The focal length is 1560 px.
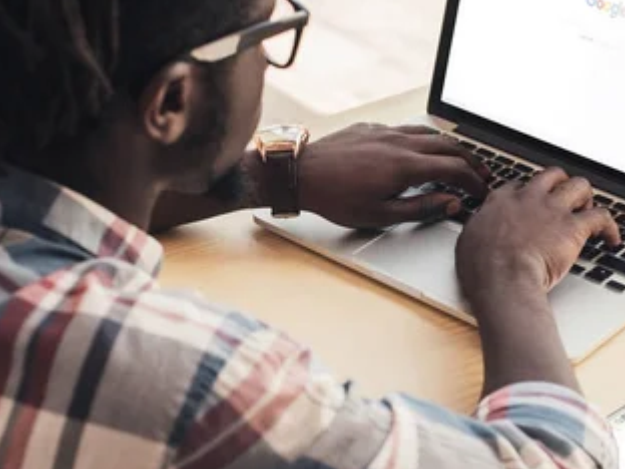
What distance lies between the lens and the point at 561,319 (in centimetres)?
127

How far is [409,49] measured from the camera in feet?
11.5

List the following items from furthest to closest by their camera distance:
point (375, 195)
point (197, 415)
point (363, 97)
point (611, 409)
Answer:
point (363, 97), point (375, 195), point (611, 409), point (197, 415)

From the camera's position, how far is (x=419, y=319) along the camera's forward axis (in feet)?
4.27

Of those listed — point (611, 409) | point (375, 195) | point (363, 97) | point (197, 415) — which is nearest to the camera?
point (197, 415)

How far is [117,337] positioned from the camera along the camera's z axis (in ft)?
2.83

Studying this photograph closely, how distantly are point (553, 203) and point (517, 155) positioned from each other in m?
0.21

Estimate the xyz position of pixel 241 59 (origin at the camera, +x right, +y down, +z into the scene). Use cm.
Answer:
(-5, -11, 101)

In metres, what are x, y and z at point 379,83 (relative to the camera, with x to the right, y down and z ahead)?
(0.14, -0.32, 3.35)

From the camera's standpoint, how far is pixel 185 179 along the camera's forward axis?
3.40 ft

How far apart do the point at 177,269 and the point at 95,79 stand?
0.50 m

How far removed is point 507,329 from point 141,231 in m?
0.31

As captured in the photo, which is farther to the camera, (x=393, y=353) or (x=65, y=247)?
(x=393, y=353)

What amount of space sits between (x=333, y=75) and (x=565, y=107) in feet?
6.37

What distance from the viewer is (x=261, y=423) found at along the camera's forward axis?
863 mm

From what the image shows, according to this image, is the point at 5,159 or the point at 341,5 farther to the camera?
the point at 341,5

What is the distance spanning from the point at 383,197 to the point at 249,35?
42cm

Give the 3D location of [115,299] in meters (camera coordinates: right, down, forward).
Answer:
(-0.11, 0.04, 0.88)

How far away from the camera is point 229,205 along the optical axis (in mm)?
1436

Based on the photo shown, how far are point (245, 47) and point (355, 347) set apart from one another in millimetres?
351

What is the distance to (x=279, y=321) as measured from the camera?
1312 millimetres

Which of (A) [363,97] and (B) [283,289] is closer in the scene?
(B) [283,289]

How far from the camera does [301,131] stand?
1.46 m
